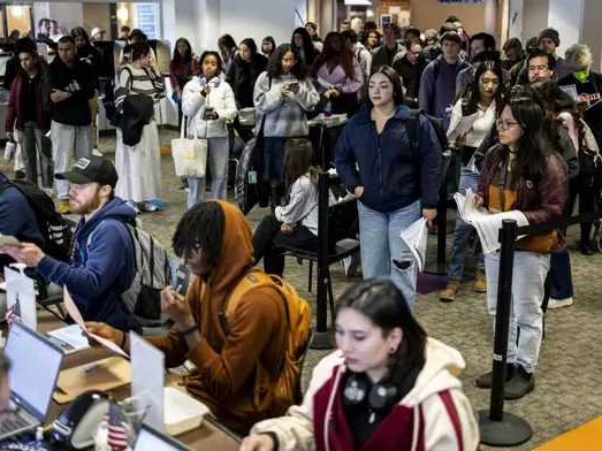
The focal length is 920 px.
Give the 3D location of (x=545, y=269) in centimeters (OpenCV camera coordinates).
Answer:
(112, 20, 423)

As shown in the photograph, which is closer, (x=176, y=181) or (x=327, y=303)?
(x=327, y=303)

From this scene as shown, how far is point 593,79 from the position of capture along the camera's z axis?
697cm

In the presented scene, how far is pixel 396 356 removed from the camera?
2261mm

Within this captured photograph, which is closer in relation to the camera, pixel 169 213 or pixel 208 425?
pixel 208 425

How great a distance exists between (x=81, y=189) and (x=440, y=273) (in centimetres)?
334

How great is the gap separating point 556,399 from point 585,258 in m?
2.64

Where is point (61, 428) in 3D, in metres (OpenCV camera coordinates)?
(-0.65, 0.55, 2.46)

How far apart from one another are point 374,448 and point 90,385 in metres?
1.03

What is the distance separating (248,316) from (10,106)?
6.71 m

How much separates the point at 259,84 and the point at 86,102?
6.03ft

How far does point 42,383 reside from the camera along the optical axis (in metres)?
2.57

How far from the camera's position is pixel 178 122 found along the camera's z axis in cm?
1264

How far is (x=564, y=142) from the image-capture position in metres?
4.86

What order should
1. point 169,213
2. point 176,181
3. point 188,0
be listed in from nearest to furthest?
1. point 169,213
2. point 176,181
3. point 188,0

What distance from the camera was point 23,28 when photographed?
1245cm

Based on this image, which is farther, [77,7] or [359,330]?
[77,7]

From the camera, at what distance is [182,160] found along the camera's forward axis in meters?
7.57

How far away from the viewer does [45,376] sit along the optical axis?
101 inches

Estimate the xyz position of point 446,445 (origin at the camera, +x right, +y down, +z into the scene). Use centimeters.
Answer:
(35, 52, 219)

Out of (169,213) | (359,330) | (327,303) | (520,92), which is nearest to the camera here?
(359,330)

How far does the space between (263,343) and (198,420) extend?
0.35 m

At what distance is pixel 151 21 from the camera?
13312 mm
